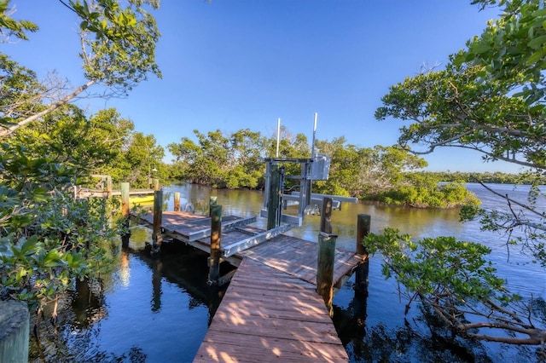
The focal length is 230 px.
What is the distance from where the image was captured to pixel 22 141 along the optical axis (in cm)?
243

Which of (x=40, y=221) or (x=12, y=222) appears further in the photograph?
(x=40, y=221)

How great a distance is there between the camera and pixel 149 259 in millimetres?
8016

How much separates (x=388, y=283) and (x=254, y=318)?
5249mm

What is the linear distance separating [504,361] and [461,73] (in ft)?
18.2

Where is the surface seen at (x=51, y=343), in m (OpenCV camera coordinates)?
(-3.82, 2.80, 4.05)

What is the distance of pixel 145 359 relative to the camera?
3.95 metres

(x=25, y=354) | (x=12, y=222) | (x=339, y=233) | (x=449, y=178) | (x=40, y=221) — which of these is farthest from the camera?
(x=449, y=178)

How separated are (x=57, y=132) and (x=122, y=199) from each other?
7722 millimetres

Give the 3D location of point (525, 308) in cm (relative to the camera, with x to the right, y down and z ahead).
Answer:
(575, 291, 536)

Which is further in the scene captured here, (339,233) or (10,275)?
(339,233)

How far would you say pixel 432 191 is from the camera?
22188 mm

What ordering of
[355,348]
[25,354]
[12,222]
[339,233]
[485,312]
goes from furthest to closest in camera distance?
[339,233]
[485,312]
[355,348]
[12,222]
[25,354]

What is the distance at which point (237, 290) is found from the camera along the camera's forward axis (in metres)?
4.25

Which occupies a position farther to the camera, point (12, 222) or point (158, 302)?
point (158, 302)

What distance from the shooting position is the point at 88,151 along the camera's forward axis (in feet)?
9.18

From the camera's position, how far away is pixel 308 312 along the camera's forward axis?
3.72 metres

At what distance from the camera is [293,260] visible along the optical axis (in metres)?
5.66

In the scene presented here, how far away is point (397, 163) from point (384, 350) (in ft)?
74.4

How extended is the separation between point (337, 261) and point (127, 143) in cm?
2484

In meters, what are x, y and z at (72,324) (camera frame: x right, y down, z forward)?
(-3.94, 2.80, 4.61)

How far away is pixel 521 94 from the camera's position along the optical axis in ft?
5.49

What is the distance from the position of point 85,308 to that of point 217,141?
32151 millimetres
